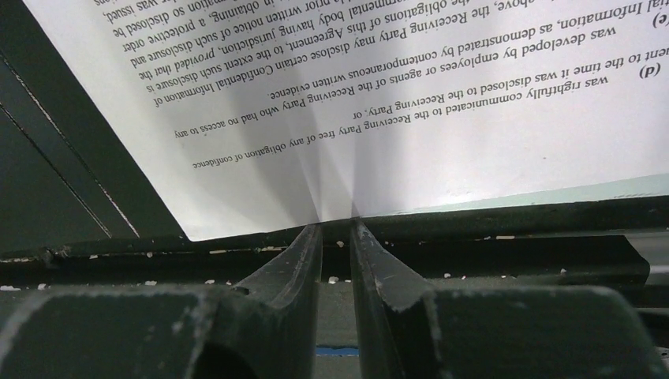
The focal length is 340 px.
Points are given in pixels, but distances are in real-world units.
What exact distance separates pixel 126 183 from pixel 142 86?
0.157ft

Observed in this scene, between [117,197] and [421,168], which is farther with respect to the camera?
[117,197]

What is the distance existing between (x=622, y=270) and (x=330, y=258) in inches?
4.83

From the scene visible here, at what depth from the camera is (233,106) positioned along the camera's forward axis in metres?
0.12

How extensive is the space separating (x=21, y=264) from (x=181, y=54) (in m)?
0.19

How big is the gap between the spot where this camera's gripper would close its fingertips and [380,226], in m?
0.02

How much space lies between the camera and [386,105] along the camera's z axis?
110 mm

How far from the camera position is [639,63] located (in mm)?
96

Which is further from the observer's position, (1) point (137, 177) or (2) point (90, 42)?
(1) point (137, 177)

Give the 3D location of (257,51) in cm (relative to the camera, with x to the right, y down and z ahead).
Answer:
(-2.4, -4.3, 10.4)

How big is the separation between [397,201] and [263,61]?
70mm

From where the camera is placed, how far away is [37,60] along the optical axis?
0.12 meters

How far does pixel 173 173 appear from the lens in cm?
13.8

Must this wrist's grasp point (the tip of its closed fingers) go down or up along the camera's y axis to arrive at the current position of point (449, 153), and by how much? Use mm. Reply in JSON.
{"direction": "up", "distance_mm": 30}

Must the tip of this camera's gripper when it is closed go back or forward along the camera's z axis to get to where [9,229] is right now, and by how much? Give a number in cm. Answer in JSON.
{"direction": "forward", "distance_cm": 2.2}

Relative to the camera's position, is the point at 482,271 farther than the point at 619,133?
Yes

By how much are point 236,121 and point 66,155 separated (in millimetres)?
78

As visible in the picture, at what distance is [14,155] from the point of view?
142 millimetres

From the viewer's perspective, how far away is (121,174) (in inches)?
5.52

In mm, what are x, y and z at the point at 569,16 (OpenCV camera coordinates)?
(63, -47, 91)

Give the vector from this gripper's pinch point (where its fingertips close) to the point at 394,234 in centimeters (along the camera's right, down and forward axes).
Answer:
(2.7, 0.3, 0.6)

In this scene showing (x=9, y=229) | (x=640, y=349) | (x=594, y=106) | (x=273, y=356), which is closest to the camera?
(x=640, y=349)

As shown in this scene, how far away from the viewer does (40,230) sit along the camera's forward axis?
169 millimetres

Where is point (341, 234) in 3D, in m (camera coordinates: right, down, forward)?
(0.002, 0.020, 0.152)

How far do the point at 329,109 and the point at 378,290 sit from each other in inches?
2.50

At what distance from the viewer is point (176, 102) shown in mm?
118

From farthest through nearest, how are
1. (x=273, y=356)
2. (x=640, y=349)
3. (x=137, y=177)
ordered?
(x=137, y=177) > (x=273, y=356) > (x=640, y=349)
